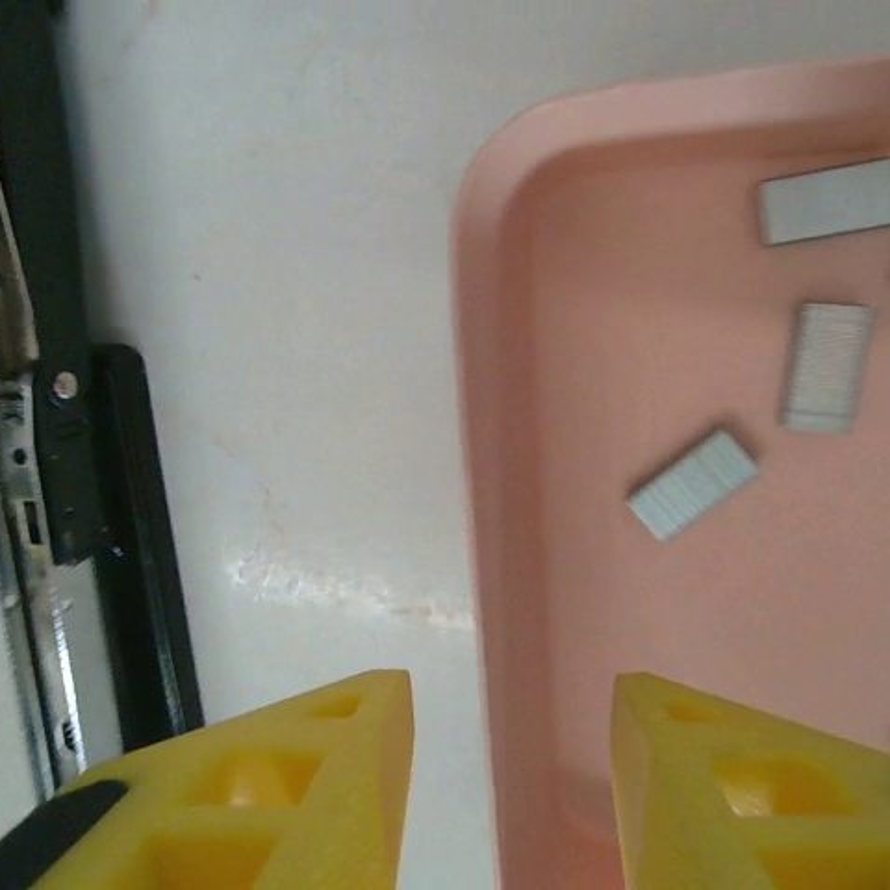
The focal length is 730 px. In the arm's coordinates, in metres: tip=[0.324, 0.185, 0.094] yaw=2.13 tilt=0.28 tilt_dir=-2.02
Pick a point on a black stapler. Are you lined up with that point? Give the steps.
Black stapler: pixel (25, 371)
Going straight down, the gripper lands at: (562, 511)
Gap right in the image ≈ -0.114 m
Gap up in the image ≈ 0.034 m
Image right, in the arm's axes = (cos(yaw), sin(yaw)) = (cos(2.13), sin(2.13)) = (-0.531, 0.848)
Image up, in the arm's axes = (-sin(yaw), cos(yaw)) = (-0.848, -0.531)
Move = gap right × image right + gap up × image up = -0.114 × (-0.531, 0.848) + 0.034 × (-0.848, -0.531) = (0.032, -0.115) m
New position = tip + move = (0.324, 0.185) + (0.032, -0.115) = (0.356, 0.070) m
Distance to move = √(0.032² + (-0.115)²) = 0.119 m
Lined up (within 0.02 m)? 0.119 ≥ 0.02, so no
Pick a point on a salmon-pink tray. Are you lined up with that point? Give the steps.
Salmon-pink tray: pixel (488, 464)
Going straight down, the gripper lands at: (562, 511)
Gap right in the image ≈ -0.010 m
Gap up in the image ≈ 0.022 m
Image right, in the arm's axes = (cos(yaw), sin(yaw)) = (cos(2.13), sin(2.13)) = (-0.531, 0.848)
Image up, in the arm's axes = (-sin(yaw), cos(yaw)) = (-0.848, -0.531)
Move = gap right × image right + gap up × image up = -0.010 × (-0.531, 0.848) + 0.022 × (-0.848, -0.531) = (-0.013, -0.020) m
New position = tip + move = (0.324, 0.185) + (-0.013, -0.020) = (0.311, 0.165) m
Distance to move = √((-0.013)² + (-0.020)²) = 0.024 m
Lined up (within 0.02 m)? 0.024 ≥ 0.02, so no
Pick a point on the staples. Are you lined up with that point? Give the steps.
Staples: pixel (692, 484)
Going straight down, the gripper lands at: (562, 511)
Gap right in the image ≈ 0.029 m
Gap up in the image ≈ 0.009 m
Image right, in the arm's axes = (cos(yaw), sin(yaw)) = (cos(2.13), sin(2.13)) = (-0.531, 0.848)
Image up, in the arm's axes = (-sin(yaw), cos(yaw)) = (-0.848, -0.531)
Move = gap right × image right + gap up × image up = 0.029 × (-0.531, 0.848) + 0.009 × (-0.848, -0.531) = (-0.023, 0.020) m
New position = tip + move = (0.324, 0.185) + (-0.023, 0.020) = (0.301, 0.205) m
Distance to move = √((-0.023)² + 0.020²) = 0.030 m
Lined up (within 0.02 m)? 0.030 ≥ 0.02, so no
